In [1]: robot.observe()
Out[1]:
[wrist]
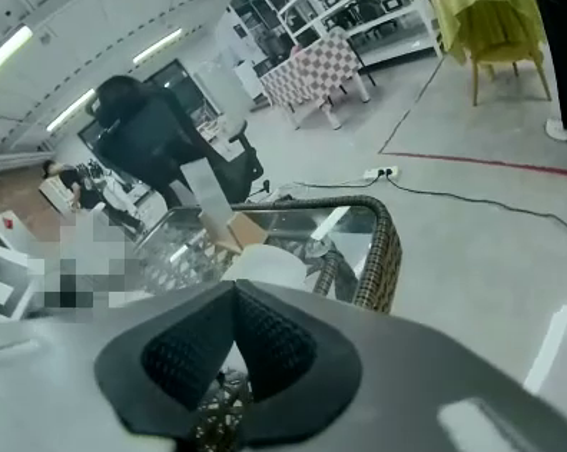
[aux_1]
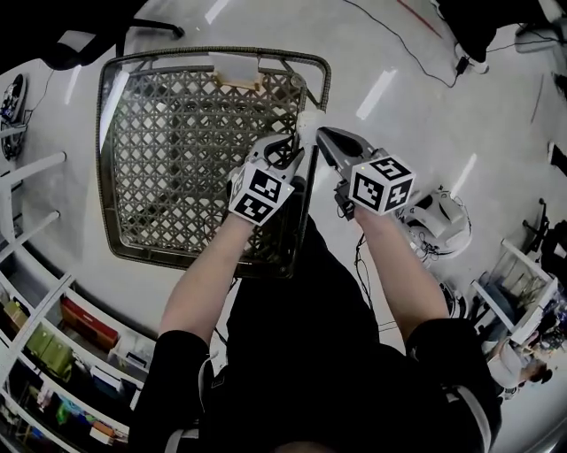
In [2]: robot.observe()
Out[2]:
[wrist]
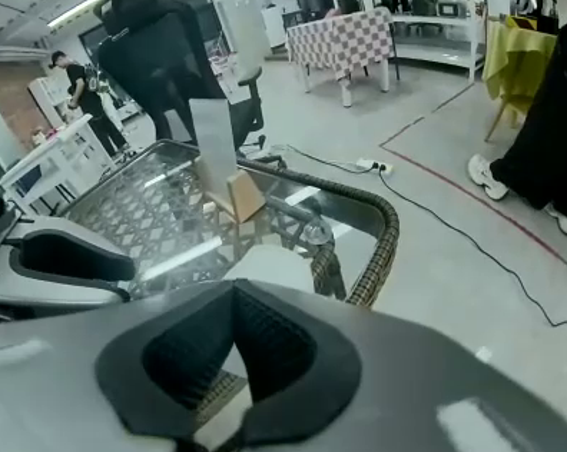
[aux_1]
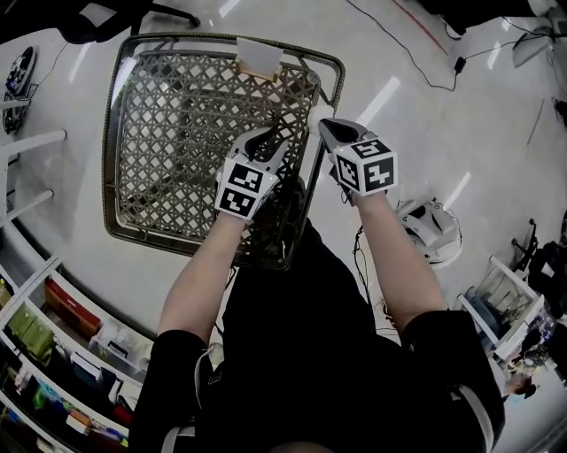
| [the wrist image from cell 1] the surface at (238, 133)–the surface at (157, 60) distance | 4.6 meters |
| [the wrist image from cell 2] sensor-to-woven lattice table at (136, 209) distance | 0.4 meters |
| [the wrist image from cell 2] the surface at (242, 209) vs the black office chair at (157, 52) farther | the black office chair at (157, 52) |
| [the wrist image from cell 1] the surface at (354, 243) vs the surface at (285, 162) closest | the surface at (354, 243) |
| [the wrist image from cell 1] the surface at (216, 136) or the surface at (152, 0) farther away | the surface at (216, 136) |
